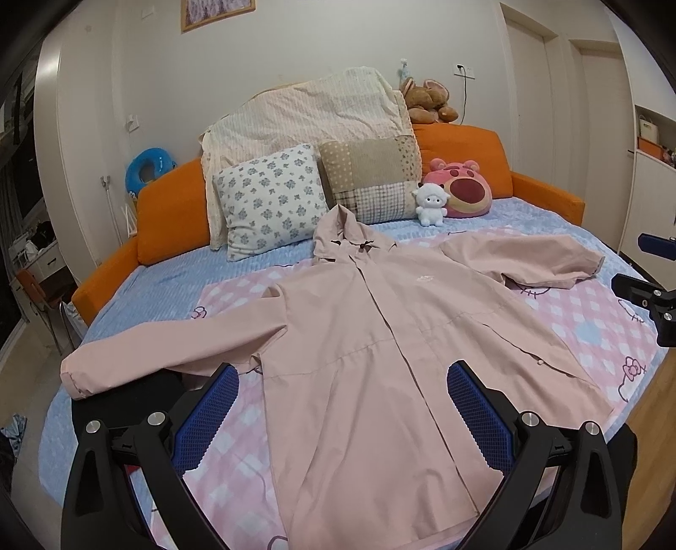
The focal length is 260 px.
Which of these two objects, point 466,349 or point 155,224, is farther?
point 155,224

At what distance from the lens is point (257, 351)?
18.79 inches

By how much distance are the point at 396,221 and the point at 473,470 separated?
0.89m

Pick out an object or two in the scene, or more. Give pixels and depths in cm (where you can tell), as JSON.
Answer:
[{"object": "pink checked blanket", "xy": [592, 313]}, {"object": "white lamb toy", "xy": [430, 203], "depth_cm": 90.3}, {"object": "patchwork pillow", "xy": [372, 181], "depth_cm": 88.2}, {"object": "bed", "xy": [168, 279], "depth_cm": 82.6}, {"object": "orange headboard", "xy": [168, 215], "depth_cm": 92.9}, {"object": "pink bear cushion", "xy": [464, 188], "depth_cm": 91.1}]

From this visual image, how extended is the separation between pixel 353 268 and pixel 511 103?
167.9cm

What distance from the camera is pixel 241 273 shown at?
2.573 feet

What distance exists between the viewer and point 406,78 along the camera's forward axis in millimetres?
986

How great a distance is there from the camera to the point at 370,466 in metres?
0.28

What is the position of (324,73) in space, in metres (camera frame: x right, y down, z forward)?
(-0.080, -1.088, 0.963)

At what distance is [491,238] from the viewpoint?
58.6cm

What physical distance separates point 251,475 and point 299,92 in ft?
4.51

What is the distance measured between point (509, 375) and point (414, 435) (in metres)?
0.20

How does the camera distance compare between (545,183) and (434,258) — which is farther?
(545,183)

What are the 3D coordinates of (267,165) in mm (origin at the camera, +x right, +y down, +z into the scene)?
(-269, -458, 849)

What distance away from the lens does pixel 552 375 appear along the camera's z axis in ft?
1.07

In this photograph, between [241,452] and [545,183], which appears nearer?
[241,452]

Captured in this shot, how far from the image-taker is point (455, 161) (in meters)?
1.01

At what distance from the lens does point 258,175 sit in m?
0.84
